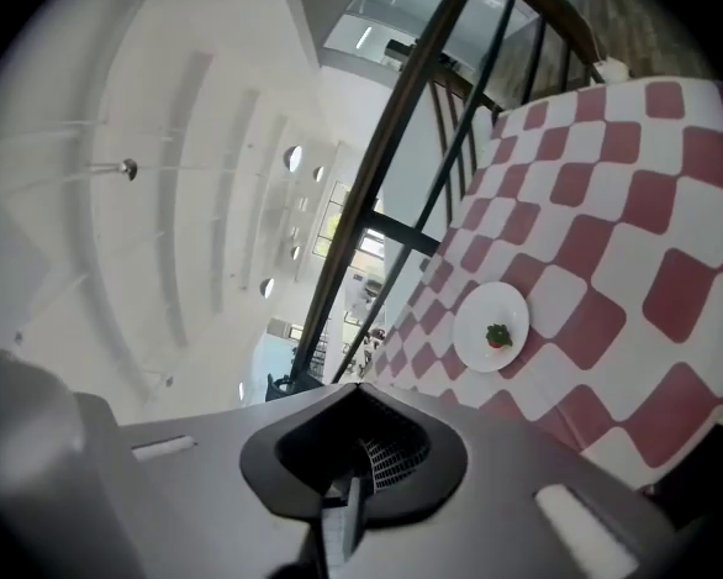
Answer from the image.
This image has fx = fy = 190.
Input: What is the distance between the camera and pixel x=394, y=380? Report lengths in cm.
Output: I'd estimate 51.7 cm.
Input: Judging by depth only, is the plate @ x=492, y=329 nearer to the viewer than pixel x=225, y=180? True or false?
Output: True
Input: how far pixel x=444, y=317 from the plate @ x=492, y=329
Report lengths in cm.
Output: Best guess: 15.4 cm.
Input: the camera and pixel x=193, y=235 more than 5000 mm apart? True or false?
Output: False
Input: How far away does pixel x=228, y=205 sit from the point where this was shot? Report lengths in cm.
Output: It's about 331.6 cm away.
